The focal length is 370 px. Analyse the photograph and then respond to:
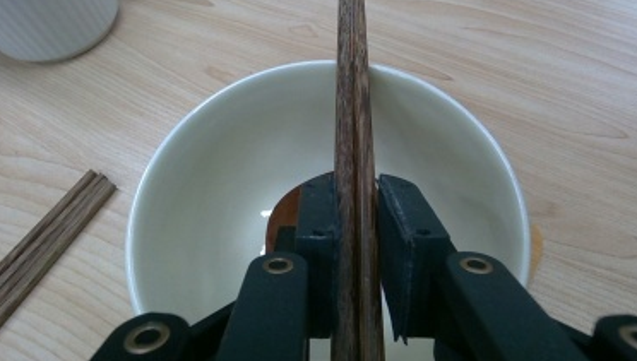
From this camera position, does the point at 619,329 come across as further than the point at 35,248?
No

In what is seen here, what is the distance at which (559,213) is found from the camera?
179 millimetres

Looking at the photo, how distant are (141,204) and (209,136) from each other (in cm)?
3.6

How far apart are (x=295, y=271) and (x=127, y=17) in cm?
27.4

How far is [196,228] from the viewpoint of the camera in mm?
141

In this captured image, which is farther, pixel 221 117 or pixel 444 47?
pixel 444 47

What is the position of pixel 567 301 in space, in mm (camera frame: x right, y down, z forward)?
(109, 53, 160)

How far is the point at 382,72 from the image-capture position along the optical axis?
0.131 meters

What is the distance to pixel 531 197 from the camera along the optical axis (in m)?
0.184

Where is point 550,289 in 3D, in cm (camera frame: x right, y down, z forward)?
(10.3, 4.9, 16.3)

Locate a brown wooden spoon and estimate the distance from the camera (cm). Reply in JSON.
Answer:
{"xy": [283, 211], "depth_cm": 14.3}

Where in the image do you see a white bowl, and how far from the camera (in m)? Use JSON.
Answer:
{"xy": [221, 168], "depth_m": 0.148}

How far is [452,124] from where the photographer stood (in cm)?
13.0

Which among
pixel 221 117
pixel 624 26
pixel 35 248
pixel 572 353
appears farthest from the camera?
pixel 624 26

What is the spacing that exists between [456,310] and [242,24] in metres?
0.246

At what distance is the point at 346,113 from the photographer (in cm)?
10.9

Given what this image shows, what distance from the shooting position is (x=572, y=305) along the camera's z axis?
159 millimetres

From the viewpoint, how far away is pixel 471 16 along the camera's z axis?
248mm

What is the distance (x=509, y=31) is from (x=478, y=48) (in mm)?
27
